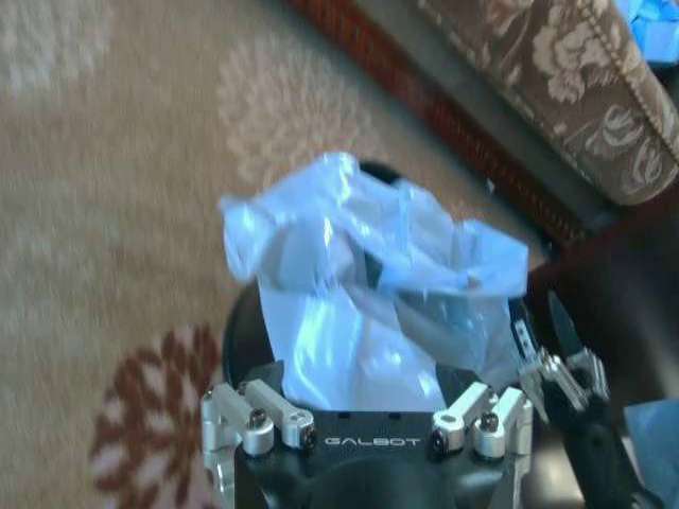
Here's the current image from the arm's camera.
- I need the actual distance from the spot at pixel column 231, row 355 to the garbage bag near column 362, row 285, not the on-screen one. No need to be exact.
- around 232 mm
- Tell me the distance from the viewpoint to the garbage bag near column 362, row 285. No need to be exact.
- around 351 mm
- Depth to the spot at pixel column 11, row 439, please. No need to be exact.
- around 342 mm
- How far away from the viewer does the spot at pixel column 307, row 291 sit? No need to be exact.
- around 344 mm
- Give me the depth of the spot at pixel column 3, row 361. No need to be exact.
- around 358 mm
